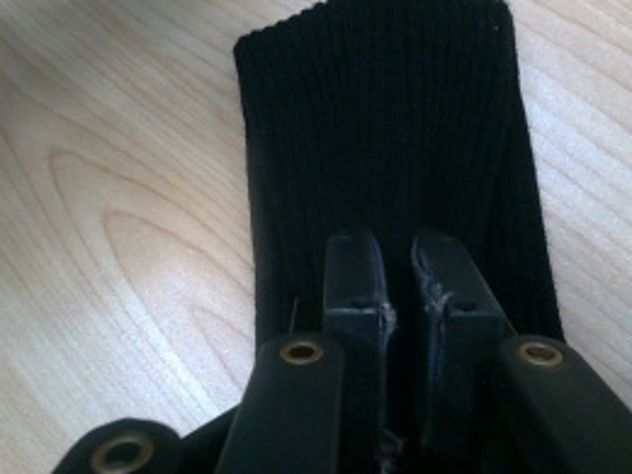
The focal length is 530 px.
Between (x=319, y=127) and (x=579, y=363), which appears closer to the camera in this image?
(x=579, y=363)

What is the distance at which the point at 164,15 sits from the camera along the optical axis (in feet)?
0.548

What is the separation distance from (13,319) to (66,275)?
0.019 metres

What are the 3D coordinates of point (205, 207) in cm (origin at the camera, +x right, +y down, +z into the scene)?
(-3.0, -0.8, 14.8)

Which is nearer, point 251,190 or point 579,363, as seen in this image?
point 579,363

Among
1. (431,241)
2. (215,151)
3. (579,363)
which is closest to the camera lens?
(579,363)

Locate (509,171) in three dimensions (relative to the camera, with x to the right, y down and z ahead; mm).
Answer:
(44, -15, 119)

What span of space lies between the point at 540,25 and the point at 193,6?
0.103 m

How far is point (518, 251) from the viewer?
0.111 metres

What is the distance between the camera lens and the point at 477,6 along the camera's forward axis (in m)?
0.129

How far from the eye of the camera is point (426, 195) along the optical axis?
0.377 feet

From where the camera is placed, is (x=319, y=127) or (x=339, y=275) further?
(x=319, y=127)

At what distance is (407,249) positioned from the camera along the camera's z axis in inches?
4.34

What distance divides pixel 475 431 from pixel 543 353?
0.017 metres

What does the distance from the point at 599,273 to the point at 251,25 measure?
11.9cm

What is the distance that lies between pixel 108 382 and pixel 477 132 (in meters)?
0.112

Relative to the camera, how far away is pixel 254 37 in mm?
151

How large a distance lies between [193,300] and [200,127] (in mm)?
50

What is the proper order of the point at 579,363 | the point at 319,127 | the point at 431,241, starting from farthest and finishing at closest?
the point at 319,127 → the point at 431,241 → the point at 579,363

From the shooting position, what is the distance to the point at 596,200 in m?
0.128

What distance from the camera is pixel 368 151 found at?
12.1 cm

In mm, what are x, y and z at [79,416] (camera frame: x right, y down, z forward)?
(-62, 47, 139)

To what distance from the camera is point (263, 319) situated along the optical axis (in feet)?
0.398
